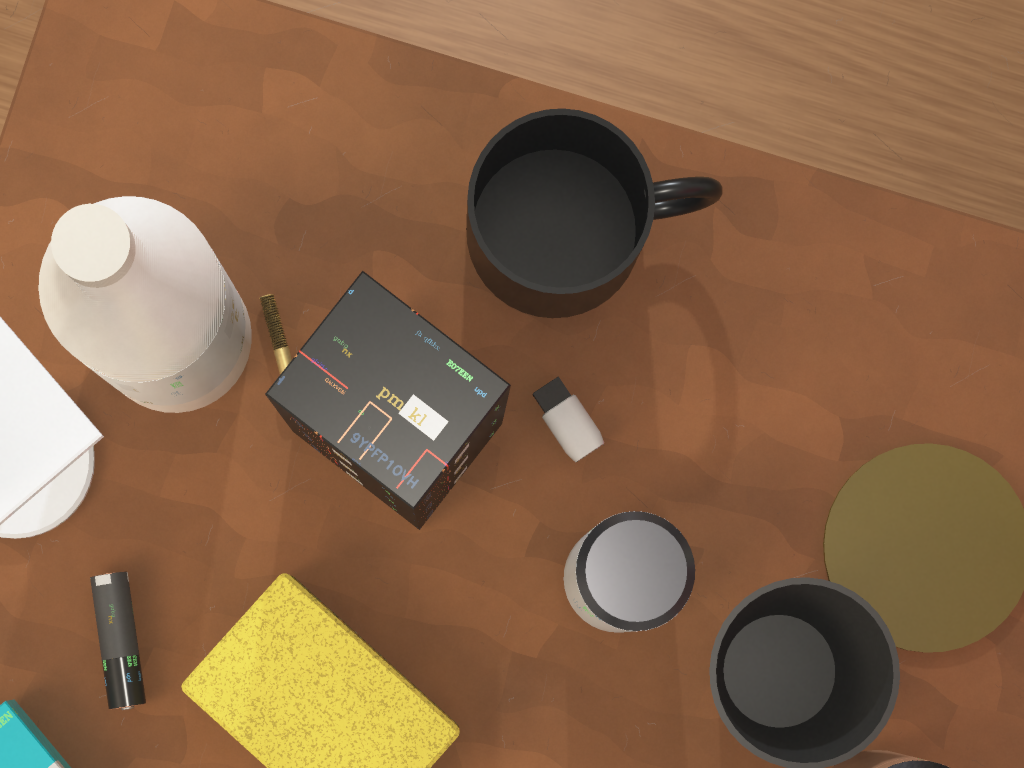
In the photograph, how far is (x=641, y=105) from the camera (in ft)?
6.828

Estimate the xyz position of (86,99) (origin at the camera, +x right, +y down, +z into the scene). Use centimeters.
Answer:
(-21.3, -14.2, 129.0)

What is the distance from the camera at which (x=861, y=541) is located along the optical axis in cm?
127.3

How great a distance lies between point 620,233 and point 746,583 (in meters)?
0.185

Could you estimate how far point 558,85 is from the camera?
2.081 metres

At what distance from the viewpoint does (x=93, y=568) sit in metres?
1.267

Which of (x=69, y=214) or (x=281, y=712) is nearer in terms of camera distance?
(x=69, y=214)

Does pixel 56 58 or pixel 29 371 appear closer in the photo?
pixel 29 371

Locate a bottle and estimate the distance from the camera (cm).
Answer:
(144, 303), 104.8 cm

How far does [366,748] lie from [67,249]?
0.344m

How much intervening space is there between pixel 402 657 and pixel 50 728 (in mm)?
175

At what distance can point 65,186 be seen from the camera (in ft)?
4.217

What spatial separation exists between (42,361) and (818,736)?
0.421m

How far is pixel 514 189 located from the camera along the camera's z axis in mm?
1286

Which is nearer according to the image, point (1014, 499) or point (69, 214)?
point (69, 214)

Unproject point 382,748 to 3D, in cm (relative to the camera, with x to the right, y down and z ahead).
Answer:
(-6.1, 17.3, 122.1)

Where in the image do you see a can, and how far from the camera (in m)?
[630,573], 1.139 m

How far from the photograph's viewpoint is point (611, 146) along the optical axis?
1.234m

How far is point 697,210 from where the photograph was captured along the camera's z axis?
4.138 ft
